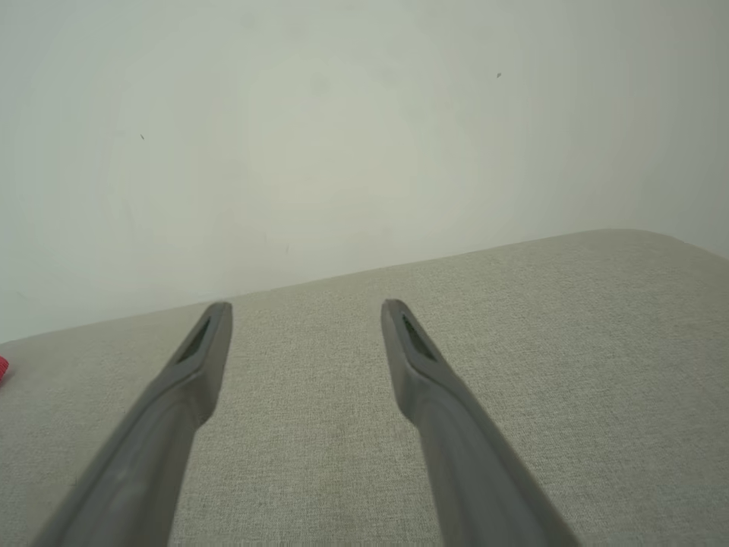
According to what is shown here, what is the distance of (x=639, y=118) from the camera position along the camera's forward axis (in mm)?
603

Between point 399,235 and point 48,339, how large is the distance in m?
0.574

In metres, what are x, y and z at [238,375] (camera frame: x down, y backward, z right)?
(0.091, -0.314, -0.111)

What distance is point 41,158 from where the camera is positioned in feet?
1.962

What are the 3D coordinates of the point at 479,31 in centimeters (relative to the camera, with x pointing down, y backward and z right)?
(-33.9, -56.0, 16.0)

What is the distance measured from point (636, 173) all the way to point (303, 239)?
1.779ft

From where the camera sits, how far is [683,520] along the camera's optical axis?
0.566 feet

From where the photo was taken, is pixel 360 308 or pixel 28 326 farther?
pixel 28 326

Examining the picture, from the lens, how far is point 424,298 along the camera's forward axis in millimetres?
387

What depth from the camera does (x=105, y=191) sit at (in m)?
0.621

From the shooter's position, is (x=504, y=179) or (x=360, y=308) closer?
(x=360, y=308)

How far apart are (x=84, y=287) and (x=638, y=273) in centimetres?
87.8

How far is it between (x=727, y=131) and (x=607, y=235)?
32.0 centimetres

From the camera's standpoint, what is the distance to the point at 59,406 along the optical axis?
0.314 meters

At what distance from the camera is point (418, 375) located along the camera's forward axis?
0.083m

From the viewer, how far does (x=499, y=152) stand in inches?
24.30

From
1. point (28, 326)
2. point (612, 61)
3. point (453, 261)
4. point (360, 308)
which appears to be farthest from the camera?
point (28, 326)

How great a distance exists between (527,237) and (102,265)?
786mm

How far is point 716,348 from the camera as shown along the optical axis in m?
0.266

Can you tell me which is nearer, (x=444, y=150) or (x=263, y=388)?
(x=263, y=388)

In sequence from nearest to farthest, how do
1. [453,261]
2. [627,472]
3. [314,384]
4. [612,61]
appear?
[627,472], [314,384], [453,261], [612,61]

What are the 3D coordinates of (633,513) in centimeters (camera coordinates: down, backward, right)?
(11.6, -18.0, 13.0)

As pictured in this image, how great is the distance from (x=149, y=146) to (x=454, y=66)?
0.496 metres
